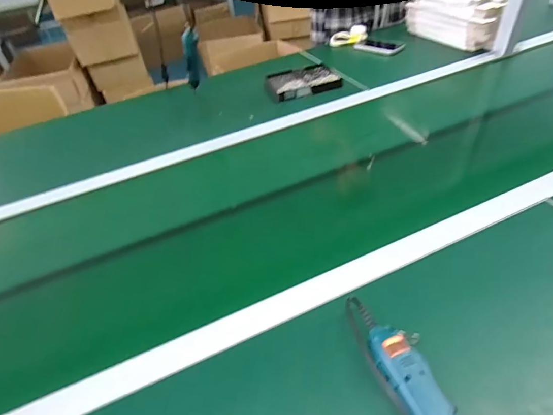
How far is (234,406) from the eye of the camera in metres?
0.388

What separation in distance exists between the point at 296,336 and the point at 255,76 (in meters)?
0.800

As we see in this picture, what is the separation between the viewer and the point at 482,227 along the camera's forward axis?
1.714ft

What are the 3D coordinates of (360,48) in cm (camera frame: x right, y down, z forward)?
(26.0, -49.4, 108.1)

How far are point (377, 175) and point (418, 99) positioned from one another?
0.325 m

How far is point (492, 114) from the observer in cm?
108.5

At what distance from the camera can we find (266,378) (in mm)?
405

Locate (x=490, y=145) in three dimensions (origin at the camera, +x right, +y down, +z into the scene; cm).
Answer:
(71.5, -20.7, 116.2)

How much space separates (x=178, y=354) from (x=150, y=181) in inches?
35.22

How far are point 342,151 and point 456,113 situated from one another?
0.402 metres

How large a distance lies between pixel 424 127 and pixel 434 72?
26.5 centimetres

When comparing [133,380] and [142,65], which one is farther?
[142,65]

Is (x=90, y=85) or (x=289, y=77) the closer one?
(x=289, y=77)

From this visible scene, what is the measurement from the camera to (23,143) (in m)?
1.014

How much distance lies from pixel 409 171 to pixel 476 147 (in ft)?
0.799

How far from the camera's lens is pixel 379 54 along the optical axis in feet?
3.469

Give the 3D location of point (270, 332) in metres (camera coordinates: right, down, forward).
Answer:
(-0.007, 0.155, 0.432)

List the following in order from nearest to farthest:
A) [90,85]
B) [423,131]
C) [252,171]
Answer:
[252,171]
[423,131]
[90,85]

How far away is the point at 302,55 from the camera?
3.694 ft

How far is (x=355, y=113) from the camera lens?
1.292 meters

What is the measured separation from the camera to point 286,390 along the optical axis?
15.62 inches

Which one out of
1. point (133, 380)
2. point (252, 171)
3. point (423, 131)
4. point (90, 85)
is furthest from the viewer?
point (90, 85)

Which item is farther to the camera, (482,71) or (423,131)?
(423,131)
